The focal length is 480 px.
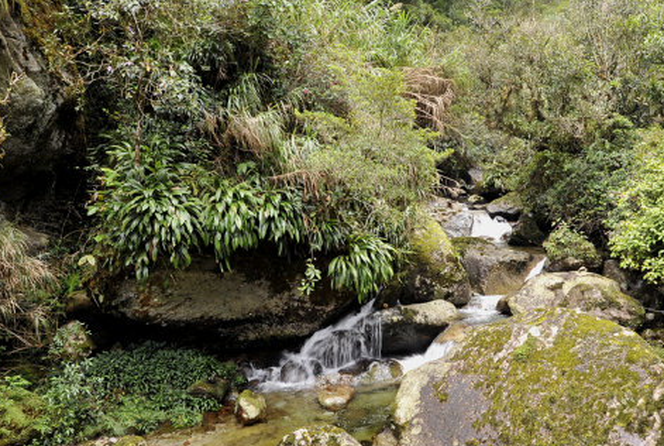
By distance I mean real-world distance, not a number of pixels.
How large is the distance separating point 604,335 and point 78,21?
7726mm

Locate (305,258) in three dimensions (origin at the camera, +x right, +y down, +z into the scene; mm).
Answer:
(-328, 515, 7232)

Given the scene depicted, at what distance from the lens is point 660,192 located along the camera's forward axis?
6.79 meters

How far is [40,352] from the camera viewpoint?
21.6 ft

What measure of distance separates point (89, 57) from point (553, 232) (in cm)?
893

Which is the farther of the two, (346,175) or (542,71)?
(542,71)

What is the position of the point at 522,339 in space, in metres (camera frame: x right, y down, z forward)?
(2.13, 1.29, 5.11)

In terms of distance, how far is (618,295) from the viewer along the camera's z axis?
7.00 meters

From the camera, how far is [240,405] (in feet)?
21.1

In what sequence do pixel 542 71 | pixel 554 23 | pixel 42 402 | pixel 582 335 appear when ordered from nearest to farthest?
pixel 582 335 → pixel 42 402 → pixel 542 71 → pixel 554 23

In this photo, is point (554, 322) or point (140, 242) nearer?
point (554, 322)

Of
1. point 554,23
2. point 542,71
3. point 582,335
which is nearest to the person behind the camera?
point 582,335

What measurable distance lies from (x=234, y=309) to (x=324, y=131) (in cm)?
287

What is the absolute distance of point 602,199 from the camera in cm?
916

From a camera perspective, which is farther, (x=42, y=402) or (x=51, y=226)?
(x=51, y=226)

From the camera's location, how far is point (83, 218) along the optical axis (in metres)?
7.72

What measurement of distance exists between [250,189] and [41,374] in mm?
3194

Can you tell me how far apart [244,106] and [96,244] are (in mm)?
2695

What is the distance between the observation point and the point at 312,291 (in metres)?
7.27

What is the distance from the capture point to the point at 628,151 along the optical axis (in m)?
9.09

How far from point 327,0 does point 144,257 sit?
6.54 m

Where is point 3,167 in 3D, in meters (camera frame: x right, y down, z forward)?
(-4.02, -0.72, 6.90)

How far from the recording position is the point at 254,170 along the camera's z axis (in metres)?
7.11
